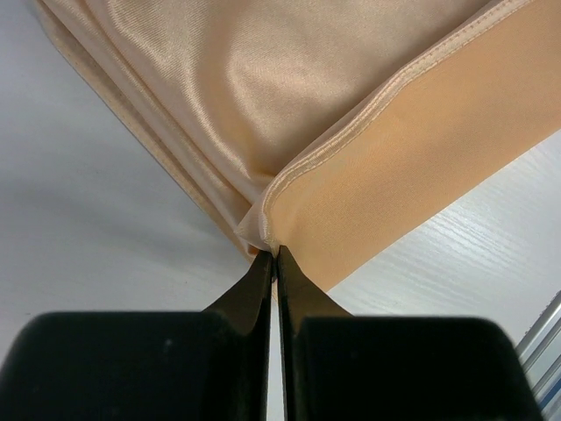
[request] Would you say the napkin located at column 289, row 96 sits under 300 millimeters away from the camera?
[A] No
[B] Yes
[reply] [B]
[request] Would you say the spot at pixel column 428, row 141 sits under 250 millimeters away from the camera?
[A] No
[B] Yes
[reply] [B]
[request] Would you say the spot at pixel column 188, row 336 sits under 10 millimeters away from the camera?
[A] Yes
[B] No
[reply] [B]
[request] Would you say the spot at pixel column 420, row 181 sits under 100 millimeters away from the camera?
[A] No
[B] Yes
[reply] [A]
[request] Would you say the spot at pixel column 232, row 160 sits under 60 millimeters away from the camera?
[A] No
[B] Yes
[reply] [A]
